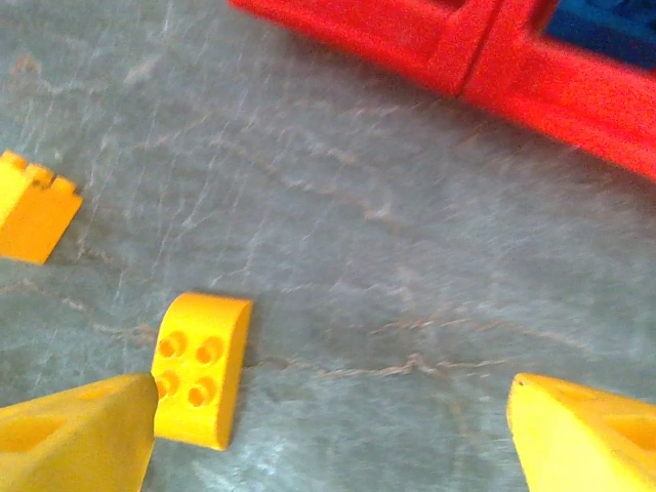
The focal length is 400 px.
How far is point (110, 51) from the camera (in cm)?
22.7
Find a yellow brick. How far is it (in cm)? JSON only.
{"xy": [39, 202], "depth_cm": 18.5}
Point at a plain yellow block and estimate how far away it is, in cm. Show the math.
Location: (203, 330)
Edge pixels: (184, 441), (209, 296)
Span in pixels = sqrt((209 - 184)^2 + (441 - 296)^2) = 147 px
Physical span: about 6.0 cm
Distance = focal length * physical span / span in pixels = 400 * 6.0 / 147 = 16.3 cm
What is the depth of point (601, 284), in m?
0.17
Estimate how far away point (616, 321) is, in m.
0.16
